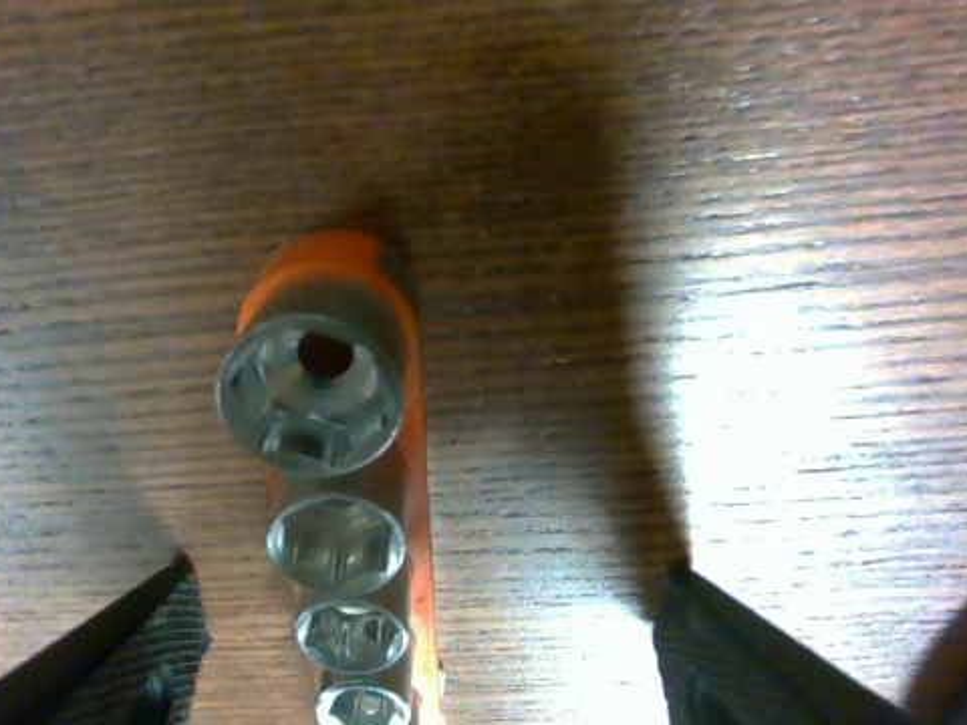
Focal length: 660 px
[request] I need to line up with the orange socket holder at <339, 254>. How far sideways, in cm? Use a full sentence.
[reply] The side offset from the fingertips to the orange socket holder at <339, 254> works out to 0.8 cm to the left.
[request] Up or down from the gripper's aim in the wrist cam: how far to the orange socket holder at <339, 254>, in cm? Use a full sentence.
[reply] The up/down move of the end effector in its own frame that lines it up with the orange socket holder at <339, 254> is 5.4 cm up.
